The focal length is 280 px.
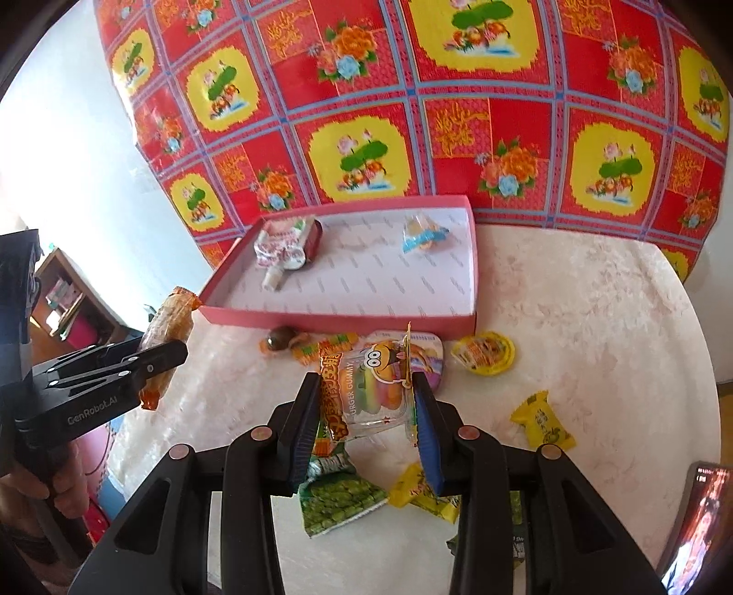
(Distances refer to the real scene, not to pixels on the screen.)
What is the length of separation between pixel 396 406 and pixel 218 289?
275 millimetres

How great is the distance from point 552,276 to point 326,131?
27.5 centimetres

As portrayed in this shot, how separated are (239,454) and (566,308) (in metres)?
0.245

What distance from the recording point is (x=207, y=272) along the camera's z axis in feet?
1.736

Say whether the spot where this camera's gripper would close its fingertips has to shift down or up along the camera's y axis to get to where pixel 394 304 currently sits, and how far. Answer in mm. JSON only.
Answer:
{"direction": "up", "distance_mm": 38}

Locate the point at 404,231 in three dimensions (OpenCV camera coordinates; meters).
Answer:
(0.036, -0.073, 0.265)

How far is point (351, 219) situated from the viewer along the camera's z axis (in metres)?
0.340

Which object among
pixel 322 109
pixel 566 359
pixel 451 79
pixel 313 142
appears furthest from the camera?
pixel 313 142

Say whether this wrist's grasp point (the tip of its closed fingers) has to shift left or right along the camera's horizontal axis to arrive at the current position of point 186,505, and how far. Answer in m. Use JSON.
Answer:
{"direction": "left", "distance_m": 0.046}

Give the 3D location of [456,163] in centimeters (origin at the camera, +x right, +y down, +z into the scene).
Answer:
(9.4, -14.9, 25.7)

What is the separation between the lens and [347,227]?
13.48 inches

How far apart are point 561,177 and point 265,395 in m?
0.355

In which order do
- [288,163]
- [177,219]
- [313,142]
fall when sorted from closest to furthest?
[313,142] → [288,163] → [177,219]

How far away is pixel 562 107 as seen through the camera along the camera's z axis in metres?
0.166

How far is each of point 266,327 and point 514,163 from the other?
299 millimetres

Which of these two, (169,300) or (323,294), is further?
(323,294)

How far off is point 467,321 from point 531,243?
0.150 meters

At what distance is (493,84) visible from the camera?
0.586ft

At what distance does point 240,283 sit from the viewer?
31.9cm

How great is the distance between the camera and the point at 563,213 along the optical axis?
0.823 feet

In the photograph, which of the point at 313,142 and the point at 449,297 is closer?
the point at 449,297

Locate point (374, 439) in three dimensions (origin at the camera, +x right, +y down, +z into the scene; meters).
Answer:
(0.005, 0.086, 0.167)

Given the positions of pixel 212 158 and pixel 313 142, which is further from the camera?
pixel 212 158

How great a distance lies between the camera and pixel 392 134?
251mm

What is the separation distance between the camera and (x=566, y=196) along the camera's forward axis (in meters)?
0.235

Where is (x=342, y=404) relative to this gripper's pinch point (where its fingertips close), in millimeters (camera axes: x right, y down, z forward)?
(-11, 3, -22)

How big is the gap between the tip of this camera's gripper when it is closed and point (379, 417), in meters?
0.026
